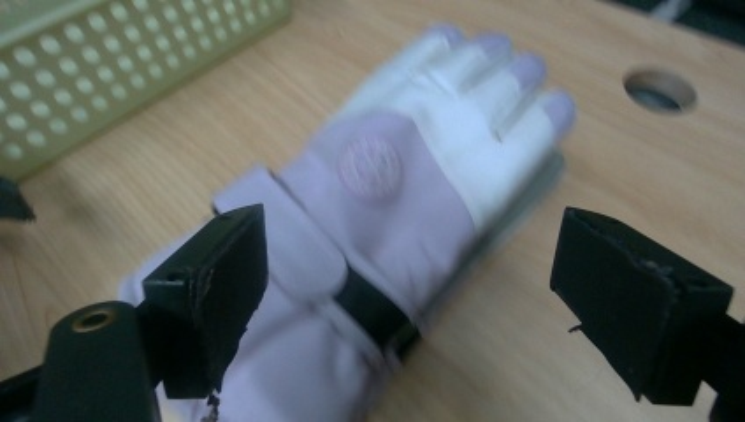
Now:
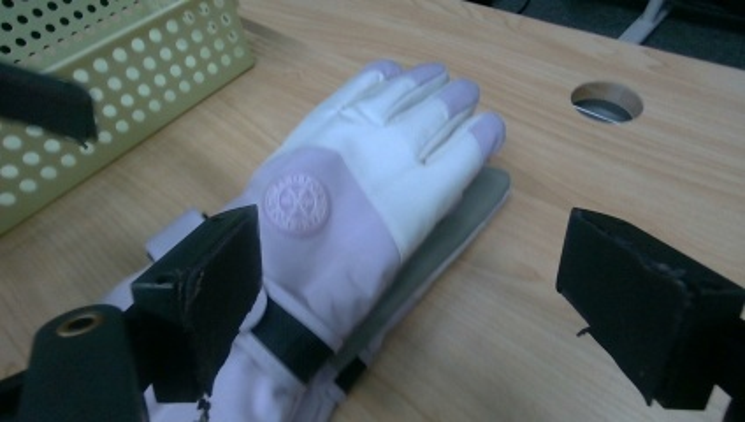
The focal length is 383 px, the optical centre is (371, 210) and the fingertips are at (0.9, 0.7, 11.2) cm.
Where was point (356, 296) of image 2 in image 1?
[431, 267]
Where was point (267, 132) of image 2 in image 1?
[308, 91]
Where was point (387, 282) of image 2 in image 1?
[463, 256]
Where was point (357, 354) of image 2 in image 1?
[417, 325]
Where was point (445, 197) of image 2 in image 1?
[520, 175]
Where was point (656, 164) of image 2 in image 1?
[706, 160]
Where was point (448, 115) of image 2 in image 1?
[520, 91]
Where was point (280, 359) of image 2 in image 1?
[361, 325]
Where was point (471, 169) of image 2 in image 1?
[545, 149]
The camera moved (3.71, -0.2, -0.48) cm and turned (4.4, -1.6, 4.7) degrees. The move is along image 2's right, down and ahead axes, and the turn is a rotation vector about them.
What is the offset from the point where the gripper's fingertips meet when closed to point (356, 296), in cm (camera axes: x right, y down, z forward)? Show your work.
In image 1: (431, 267)
Lens distortion: small
Corrected for the turn = (431, 267) rotated by (-4.4, 1.6, -4.7) degrees = (449, 292)
Parallax in x = 449 - 356 = 93 px
Pixels from centre = 449 - 371 = 78 px
Depth = (focal length * move right - pixels from centre * move ahead) / parallax = (383 * 3.71 - 78 * (-0.48)) / 93 = (1420.93 - (-37.44)) / 93 = 1458.37 / 93 = 15.7 cm
Right of the camera = (x - centre x) * depth / focal length = (356 - 371) * 15.7 / 383 = -0.6 cm
Down from the camera = (y - centre y) * depth / focal length = (296 - 210) * 15.7 / 383 = 3.5 cm
From the fingertips = (right, down, depth) - fingertips = (-0.6, 3.5, 15.7) - (0.9, 0.7, 11.2) = (-1.5, 2.8, 4.5) cm
Between the fingers? no
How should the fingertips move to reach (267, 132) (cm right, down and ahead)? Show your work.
In image 1: (308, 91)
Lens distortion: small
Corrected for the turn = (308, 91) rotated by (-4.4, 1.6, -4.7) degrees = (312, 128)
Parallax in x = 312 - 267 = 45 px
Pixels from centre = 312 - 371 = -59 px
Depth = (focal length * move right - pixels from centre * move ahead) / parallax = (383 * 3.71 - (-59) * (-0.48)) / 45 = (1420.93 - 28.32) / 45 = 1392.61 / 45 = 30.9 cm
Right of the camera = (x - centre x) * depth / focal length = (267 - 371) * 30.9 / 383 = -8.4 cm
Down from the camera = (y - centre y) * depth / focal length = (132 - 210) * 30.9 / 383 = -6.3 cm
From the fingertips = (right, down, depth) - fingertips = (-8.4, -6.3, 30.9) - (0.9, 0.7, 11.2) = (-9.3, -7.0, 19.7) cm
Between the fingers? no
